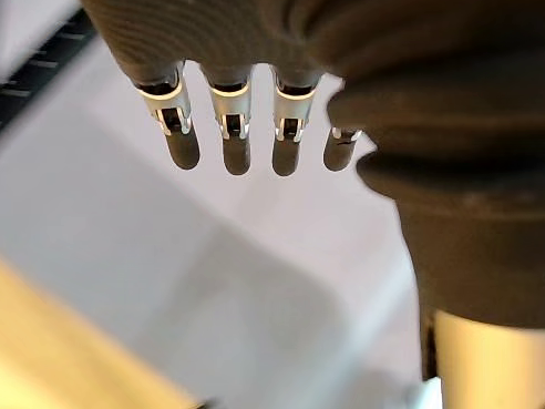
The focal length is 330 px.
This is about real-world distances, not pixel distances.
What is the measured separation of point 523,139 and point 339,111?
0.097 ft

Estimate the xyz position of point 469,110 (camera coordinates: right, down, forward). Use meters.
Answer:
(0.027, -0.013, 0.048)

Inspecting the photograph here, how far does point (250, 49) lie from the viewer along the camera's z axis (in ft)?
0.25

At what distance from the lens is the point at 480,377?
0.06 metres

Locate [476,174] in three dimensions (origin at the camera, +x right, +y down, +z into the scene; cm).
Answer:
(3.1, -0.4, 5.1)

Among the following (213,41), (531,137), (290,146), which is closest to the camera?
(531,137)

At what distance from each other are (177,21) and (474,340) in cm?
8.3

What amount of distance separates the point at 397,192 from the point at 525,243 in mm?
21

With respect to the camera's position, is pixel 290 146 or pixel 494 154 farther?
pixel 290 146

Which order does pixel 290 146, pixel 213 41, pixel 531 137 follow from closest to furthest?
pixel 531 137
pixel 213 41
pixel 290 146

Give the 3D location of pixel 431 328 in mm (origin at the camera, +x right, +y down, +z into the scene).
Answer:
(33, 26, 68)

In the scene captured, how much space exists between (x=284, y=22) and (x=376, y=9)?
0.02 meters

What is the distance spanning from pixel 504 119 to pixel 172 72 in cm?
8.3

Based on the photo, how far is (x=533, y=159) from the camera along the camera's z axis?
49 millimetres

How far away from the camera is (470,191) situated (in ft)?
0.17

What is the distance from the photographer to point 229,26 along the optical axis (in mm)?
69

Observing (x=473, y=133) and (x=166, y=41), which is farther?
(x=166, y=41)

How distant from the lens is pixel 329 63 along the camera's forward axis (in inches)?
2.47

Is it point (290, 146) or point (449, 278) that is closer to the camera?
point (449, 278)

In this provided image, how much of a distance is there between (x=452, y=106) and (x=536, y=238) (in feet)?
0.08

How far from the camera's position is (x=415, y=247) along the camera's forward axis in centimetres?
6.5

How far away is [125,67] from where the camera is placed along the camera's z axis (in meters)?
0.09

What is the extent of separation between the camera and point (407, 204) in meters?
0.06
